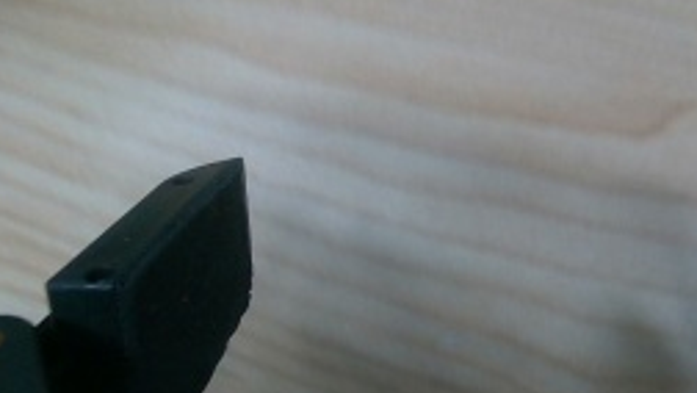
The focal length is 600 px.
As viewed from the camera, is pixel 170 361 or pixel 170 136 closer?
pixel 170 361

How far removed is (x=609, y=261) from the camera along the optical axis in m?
0.12

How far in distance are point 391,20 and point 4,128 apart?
9.5cm

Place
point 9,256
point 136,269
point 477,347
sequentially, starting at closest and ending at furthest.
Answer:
point 136,269 → point 477,347 → point 9,256

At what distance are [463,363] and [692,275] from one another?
0.05m

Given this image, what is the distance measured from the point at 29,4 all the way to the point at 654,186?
0.16m

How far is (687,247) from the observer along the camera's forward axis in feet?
0.38

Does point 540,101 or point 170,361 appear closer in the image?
point 170,361

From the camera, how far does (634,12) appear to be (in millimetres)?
143

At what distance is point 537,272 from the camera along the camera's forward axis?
0.388ft

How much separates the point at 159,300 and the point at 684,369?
93 mm

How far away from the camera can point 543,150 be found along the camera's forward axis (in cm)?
13.0

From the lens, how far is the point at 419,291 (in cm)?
12.0

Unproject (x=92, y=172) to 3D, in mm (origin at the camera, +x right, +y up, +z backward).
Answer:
(-56, 5, -141)

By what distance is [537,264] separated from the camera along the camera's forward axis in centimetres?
11.9

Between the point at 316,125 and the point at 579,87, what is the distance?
0.06 metres

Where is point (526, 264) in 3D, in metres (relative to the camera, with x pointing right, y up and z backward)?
(0.036, -0.014, -0.119)

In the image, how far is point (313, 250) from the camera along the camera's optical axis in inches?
4.97

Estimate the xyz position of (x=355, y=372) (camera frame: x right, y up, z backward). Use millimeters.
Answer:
(2, -33, -115)

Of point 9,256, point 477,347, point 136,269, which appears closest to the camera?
point 136,269

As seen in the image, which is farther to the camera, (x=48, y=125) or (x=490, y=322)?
(x=48, y=125)

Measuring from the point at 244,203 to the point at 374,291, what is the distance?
0.122 feet

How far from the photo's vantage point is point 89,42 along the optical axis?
15.8 centimetres
